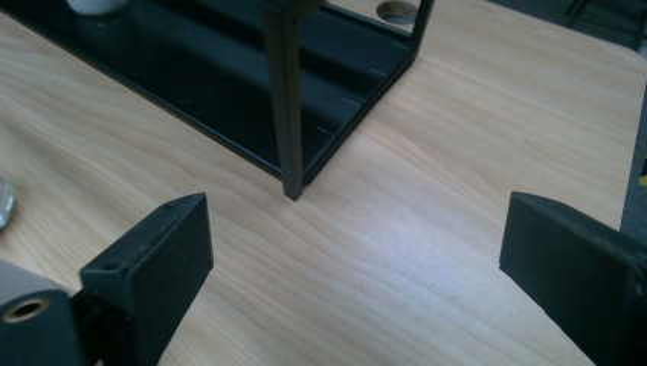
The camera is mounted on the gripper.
Give the 3D distance separating the spot at pixel column 380, row 77 and the spot at pixel column 443, row 72.
Answer: About 7.1 cm
Estimate depth: the spot at pixel column 81, row 160.
Answer: About 24.9 cm
From the spot at pixel column 40, row 238, how far is the spot at pixel column 505, row 182?
Answer: About 32.8 cm
The spot at pixel column 380, row 77 is less than 60 cm from camera, true? Return a boolean.
Answer: True
